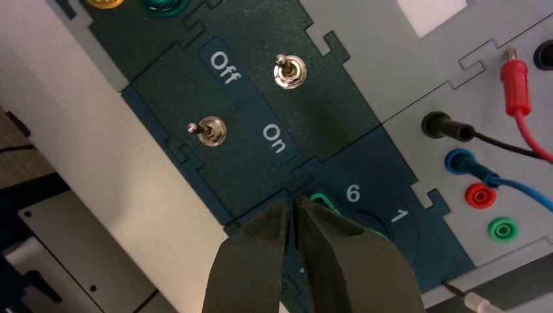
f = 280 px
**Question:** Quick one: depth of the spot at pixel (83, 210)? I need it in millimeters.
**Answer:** 474 mm or so.

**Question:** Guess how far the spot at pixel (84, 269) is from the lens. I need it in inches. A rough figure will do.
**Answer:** It's 17 in away.

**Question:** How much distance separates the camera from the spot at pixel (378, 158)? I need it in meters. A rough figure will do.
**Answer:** Roughly 0.15 m from the viewpoint.

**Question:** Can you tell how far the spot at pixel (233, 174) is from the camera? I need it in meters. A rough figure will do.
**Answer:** The depth is 0.16 m.

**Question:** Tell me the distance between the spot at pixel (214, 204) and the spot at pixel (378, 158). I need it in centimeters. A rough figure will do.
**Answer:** Best guess: 10 cm.

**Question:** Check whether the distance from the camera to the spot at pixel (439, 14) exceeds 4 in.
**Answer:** Yes

